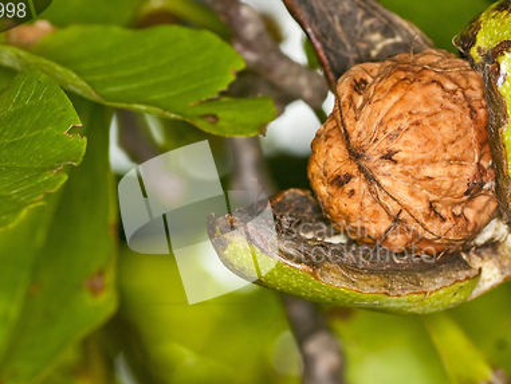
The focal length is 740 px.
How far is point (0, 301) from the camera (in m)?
0.147
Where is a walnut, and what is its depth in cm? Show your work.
Position in the image: (407, 155)
Endpoints: (401, 249), (415, 55)
Apparent size = sqrt((415 - 401)^2 + (249 - 55)^2) = 195 px
Real size ≈ 3.4 cm
Depth = focal length * real size / apparent size = 740 * 3.4 / 195 = 12.9 cm
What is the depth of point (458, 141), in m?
0.128
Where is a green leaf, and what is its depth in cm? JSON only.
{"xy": [70, 263], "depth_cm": 15.5}
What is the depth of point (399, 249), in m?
0.135
